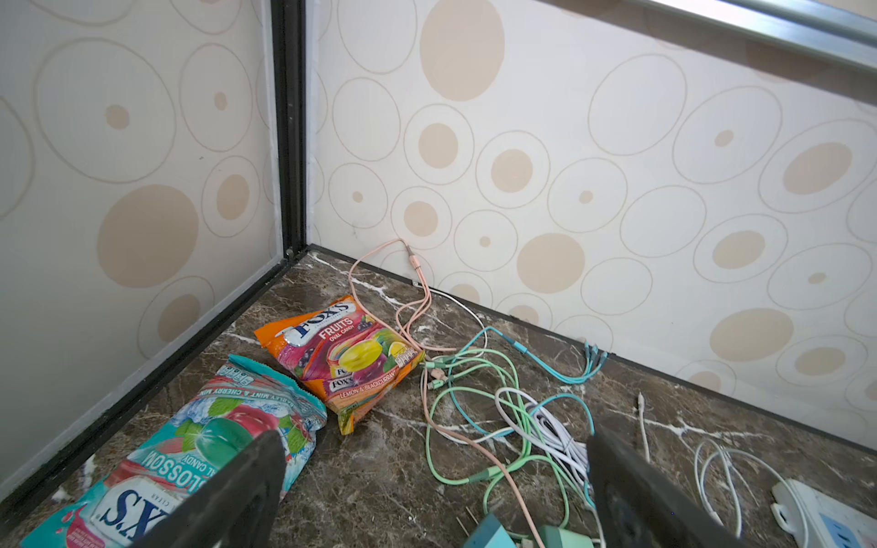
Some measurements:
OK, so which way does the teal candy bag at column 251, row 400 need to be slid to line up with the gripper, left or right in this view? right
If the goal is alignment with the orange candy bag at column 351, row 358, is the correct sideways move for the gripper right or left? left
